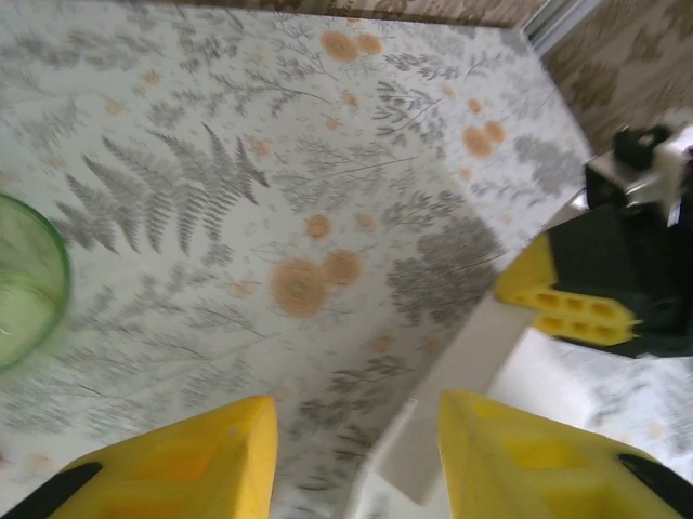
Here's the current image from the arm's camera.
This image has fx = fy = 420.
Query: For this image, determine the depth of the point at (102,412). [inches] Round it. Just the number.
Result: 9
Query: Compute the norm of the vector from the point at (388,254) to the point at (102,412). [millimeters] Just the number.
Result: 234
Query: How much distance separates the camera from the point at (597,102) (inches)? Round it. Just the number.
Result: 24
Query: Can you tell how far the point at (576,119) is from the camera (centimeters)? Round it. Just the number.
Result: 64
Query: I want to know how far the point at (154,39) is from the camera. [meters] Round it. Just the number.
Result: 0.34
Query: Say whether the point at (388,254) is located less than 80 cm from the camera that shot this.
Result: Yes
